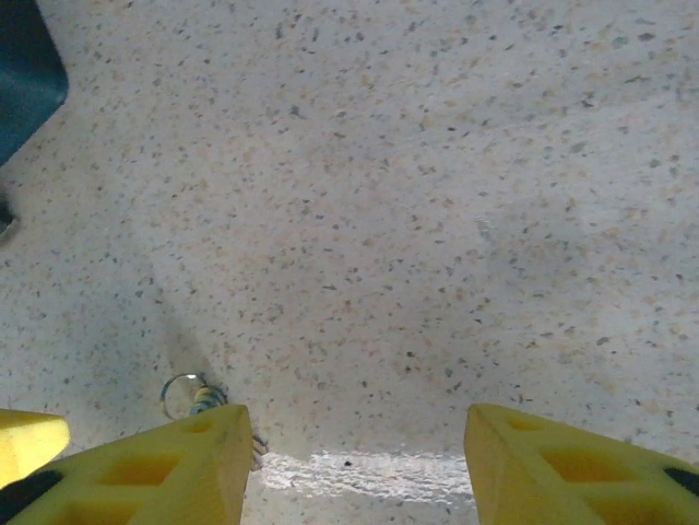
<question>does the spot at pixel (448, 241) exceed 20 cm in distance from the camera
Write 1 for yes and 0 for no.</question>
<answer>0</answer>
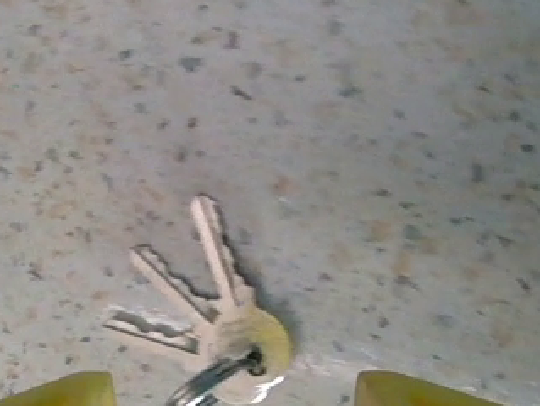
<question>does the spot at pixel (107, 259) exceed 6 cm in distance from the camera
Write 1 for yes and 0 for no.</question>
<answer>1</answer>
